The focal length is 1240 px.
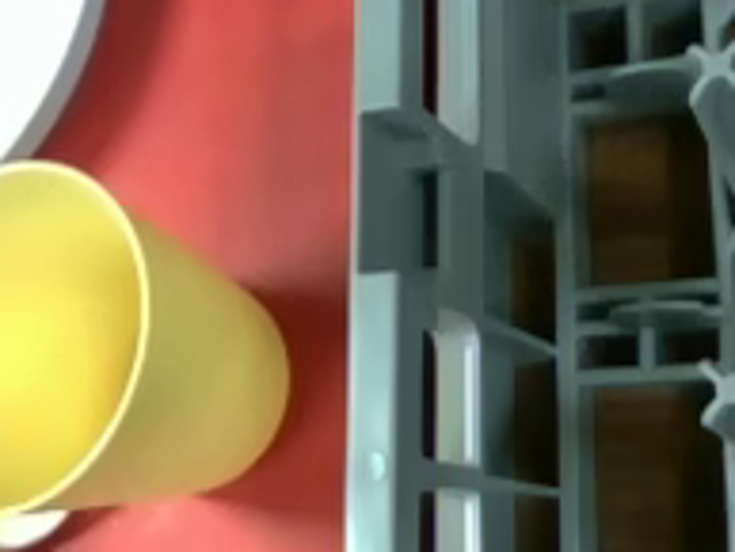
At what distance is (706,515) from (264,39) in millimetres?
175

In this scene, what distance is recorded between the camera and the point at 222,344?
0.279 meters

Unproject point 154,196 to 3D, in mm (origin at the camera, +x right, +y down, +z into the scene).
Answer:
(-61, -23, 353)

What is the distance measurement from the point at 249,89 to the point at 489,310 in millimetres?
129

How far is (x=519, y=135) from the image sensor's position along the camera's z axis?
264 millimetres

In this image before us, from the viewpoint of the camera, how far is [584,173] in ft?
0.970

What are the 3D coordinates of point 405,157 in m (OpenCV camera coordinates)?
(0.007, -0.022, 0.227)

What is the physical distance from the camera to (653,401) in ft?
0.916

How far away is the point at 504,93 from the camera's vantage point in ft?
0.842

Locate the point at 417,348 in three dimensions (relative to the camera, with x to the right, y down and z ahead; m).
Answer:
(0.008, 0.012, 0.212)

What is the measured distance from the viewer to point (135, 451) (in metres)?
0.256

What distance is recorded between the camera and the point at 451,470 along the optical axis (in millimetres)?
219

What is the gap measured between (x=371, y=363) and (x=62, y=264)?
0.374 ft

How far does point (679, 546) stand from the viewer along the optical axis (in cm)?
27.1

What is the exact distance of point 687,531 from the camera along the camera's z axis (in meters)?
0.270

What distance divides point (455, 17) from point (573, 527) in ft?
0.365

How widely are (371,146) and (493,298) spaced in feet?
0.166
